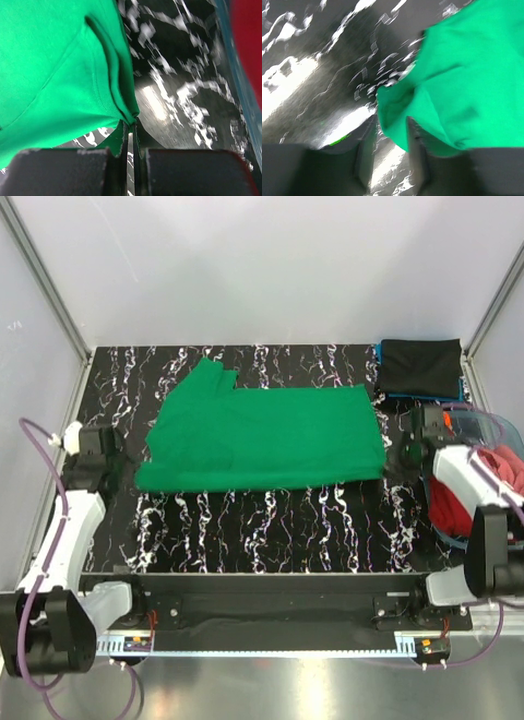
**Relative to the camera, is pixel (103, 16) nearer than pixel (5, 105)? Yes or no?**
yes

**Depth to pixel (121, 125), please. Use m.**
0.119 m

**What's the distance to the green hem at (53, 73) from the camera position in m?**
0.218 m

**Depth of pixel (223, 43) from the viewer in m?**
0.147 m

